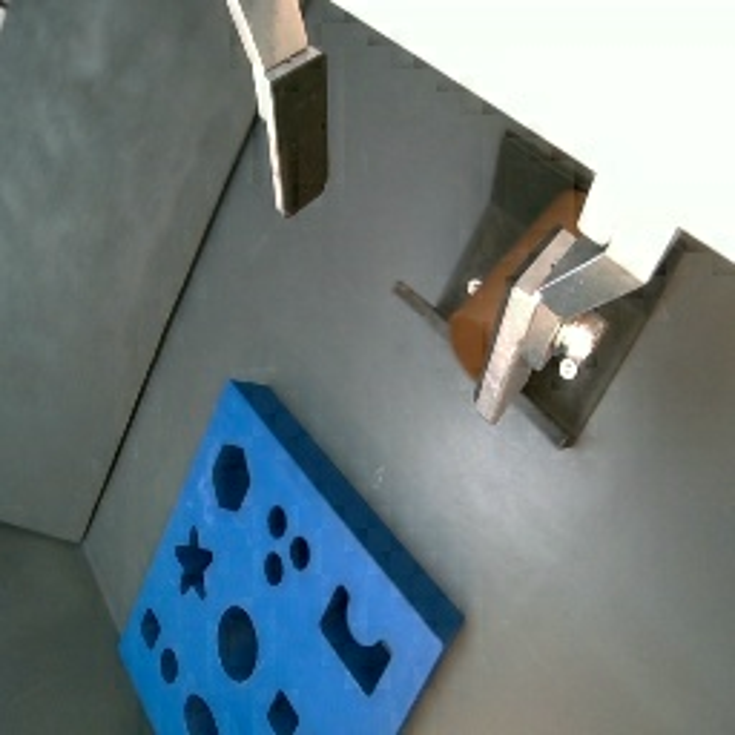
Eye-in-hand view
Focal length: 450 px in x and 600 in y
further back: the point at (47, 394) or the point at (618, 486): point at (47, 394)
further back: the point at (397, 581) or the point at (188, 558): point at (188, 558)
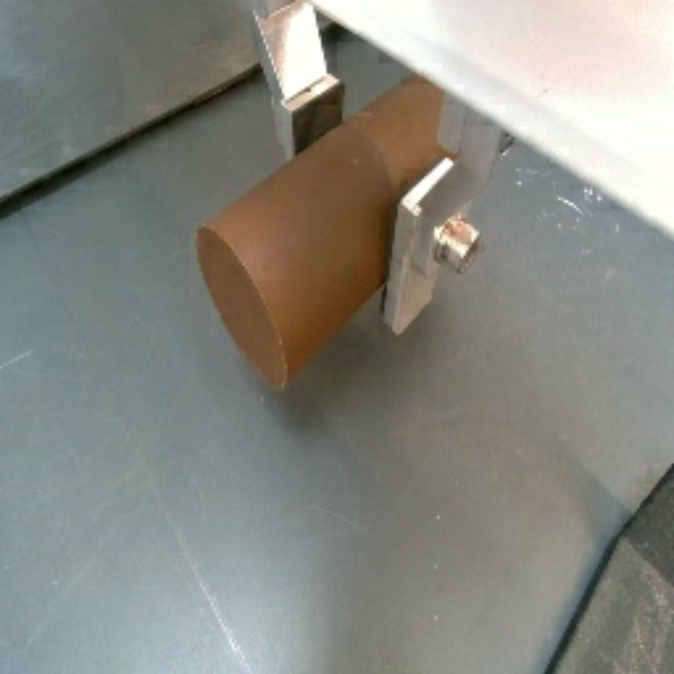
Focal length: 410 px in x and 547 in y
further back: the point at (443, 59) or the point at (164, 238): point at (164, 238)
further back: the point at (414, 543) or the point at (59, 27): point at (59, 27)
